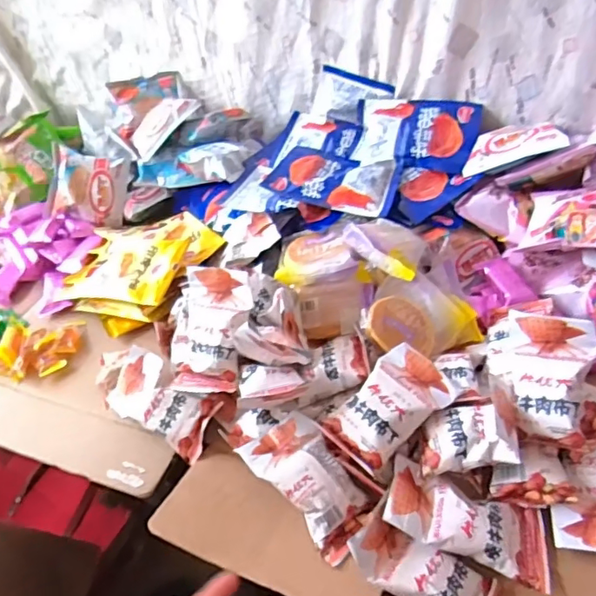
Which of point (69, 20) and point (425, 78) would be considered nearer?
point (425, 78)

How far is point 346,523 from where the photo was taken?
19.33 inches

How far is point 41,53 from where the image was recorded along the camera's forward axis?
102.0cm

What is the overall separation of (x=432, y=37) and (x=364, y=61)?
0.341 feet

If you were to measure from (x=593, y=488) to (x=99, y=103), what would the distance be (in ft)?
3.331

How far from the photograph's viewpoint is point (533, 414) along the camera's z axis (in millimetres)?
490

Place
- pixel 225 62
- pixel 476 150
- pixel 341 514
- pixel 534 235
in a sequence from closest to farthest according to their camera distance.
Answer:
pixel 341 514
pixel 534 235
pixel 476 150
pixel 225 62

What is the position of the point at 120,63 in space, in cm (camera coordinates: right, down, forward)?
(-31.5, -41.5, 96.1)

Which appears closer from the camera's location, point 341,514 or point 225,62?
point 341,514

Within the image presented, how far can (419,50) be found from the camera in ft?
2.443

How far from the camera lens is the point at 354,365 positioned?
558 mm

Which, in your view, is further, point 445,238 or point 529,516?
point 445,238

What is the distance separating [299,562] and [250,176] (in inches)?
20.24

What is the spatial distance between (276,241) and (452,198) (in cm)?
24.1

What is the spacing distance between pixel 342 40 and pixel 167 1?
0.965 ft

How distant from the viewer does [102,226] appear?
0.850 meters

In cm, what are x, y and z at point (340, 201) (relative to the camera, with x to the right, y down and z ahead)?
(5.5, -12.6, 70.9)

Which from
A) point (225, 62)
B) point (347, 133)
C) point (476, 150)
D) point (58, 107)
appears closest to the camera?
point (476, 150)

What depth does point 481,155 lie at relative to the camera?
2.288ft

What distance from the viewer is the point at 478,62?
2.374ft

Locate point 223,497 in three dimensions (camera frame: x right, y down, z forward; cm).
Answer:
(-7.5, 20.2, 54.7)

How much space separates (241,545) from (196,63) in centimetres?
74.6

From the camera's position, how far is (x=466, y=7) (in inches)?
26.85
